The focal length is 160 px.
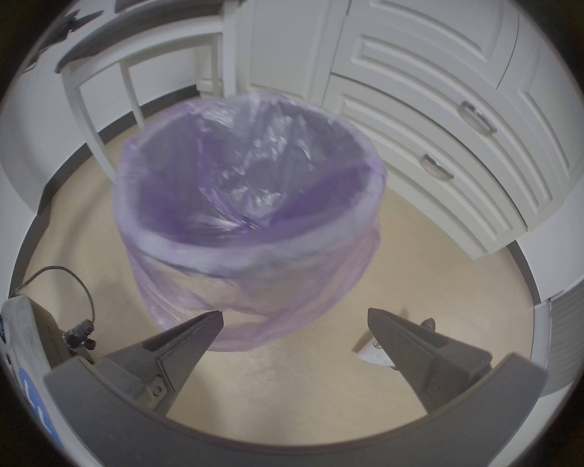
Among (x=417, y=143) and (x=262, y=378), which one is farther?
(x=417, y=143)

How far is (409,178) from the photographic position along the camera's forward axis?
417 millimetres

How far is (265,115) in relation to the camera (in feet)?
0.612

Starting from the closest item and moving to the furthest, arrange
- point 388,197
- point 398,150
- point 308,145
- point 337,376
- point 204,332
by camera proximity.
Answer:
point 204,332, point 308,145, point 337,376, point 398,150, point 388,197

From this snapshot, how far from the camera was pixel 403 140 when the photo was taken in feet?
1.150

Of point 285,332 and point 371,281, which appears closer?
point 285,332

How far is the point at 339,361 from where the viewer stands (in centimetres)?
23.5

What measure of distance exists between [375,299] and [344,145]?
12.03 inches

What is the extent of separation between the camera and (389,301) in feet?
0.989

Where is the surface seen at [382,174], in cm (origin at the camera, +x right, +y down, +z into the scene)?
(7.0, -4.6, 10.9)

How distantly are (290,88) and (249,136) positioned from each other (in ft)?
1.399

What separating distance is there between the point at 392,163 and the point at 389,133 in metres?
0.095

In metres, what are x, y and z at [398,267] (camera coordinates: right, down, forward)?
(0.266, 0.082, 0.346)

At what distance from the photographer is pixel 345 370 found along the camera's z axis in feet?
0.740

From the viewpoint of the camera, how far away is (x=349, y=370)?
227mm

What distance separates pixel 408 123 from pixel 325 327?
1.754 feet

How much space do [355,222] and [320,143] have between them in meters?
0.146

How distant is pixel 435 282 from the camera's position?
33.8 centimetres

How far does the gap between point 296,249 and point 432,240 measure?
566 mm

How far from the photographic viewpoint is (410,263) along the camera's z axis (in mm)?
356

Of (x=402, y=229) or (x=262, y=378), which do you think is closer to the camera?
(x=262, y=378)

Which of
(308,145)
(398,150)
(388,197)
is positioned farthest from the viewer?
(388,197)

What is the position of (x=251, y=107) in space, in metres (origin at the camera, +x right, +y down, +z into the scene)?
(-0.055, -0.173, 0.176)
